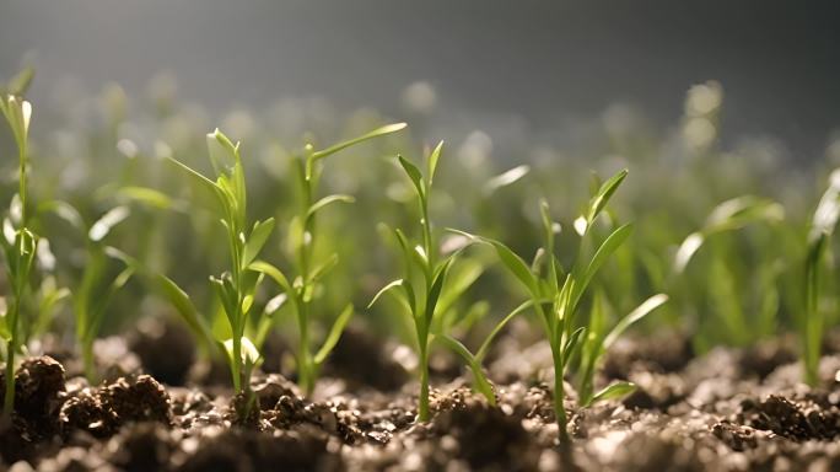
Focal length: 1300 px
> Estimate the actual length of the young sprout at pixel x=427, y=287.
[A] 0.061 metres [B] 0.032 metres [C] 0.119 metres
[A]
> Please tell me the depth of the green leaf at pixel x=359, y=139 as seen from the camera.
[A] 0.169 metres [B] 0.578 metres [C] 0.312 metres [D] 0.091 metres
[C]
> The green leaf at pixel x=359, y=139 length?
[A] 0.050 metres [B] 0.023 metres
[B]
> How long does the thin stalk at pixel x=559, y=395 measure from end to end?
0.022 metres
